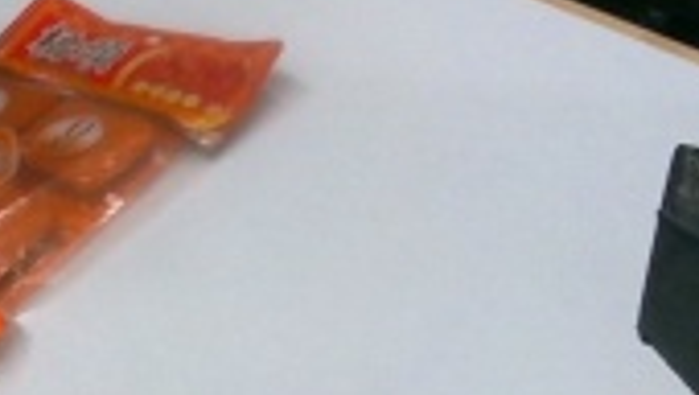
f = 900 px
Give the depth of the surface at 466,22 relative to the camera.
About 22.8 in.
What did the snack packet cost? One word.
Unknown
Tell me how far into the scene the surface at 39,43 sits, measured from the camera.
Looks like 21.2 in.
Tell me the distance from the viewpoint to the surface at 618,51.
Approximately 21.7 in.
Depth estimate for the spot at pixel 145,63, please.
Depth: 20.3 in.
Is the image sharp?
No, the image is rather blurry and low in detail.
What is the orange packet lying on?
A white surface
